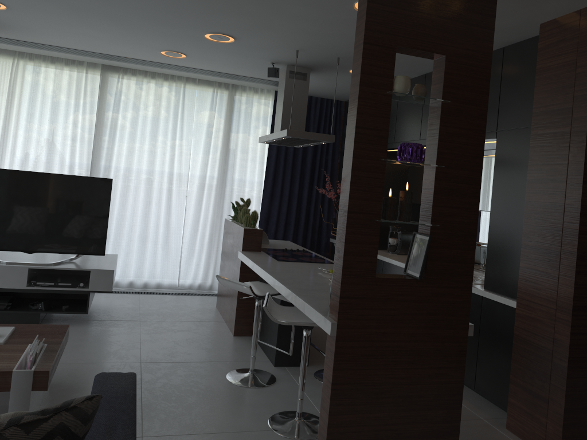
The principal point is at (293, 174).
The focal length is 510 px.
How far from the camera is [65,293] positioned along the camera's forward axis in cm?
429

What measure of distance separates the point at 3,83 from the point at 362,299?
497 centimetres

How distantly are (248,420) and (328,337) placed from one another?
92cm

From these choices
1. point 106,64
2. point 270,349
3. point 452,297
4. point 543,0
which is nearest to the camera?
point 452,297

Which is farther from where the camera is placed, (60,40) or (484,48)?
(60,40)

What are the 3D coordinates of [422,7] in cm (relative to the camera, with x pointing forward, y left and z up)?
(249, -64, 82)

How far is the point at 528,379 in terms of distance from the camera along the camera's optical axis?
9.91ft

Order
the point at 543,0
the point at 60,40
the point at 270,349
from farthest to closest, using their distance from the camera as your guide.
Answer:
the point at 60,40 → the point at 270,349 → the point at 543,0

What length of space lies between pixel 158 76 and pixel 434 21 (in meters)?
4.17

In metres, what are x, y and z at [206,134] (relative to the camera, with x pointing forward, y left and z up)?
(6.16, 1.06, 0.49)

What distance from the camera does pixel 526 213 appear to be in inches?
125

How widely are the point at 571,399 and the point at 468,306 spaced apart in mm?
866

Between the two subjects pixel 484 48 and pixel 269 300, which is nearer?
pixel 484 48

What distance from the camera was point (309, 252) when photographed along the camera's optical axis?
4812 millimetres

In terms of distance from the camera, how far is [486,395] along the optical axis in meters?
3.54

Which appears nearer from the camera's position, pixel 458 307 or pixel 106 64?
pixel 458 307

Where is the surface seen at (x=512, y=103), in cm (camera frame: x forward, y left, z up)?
(359, -155, 50)

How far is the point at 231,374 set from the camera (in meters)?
3.57

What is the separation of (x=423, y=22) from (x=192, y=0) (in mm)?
1647

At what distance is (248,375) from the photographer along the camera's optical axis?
11.6ft

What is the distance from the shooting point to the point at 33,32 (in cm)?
465

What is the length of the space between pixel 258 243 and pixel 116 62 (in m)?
2.68

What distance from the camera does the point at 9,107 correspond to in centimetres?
551
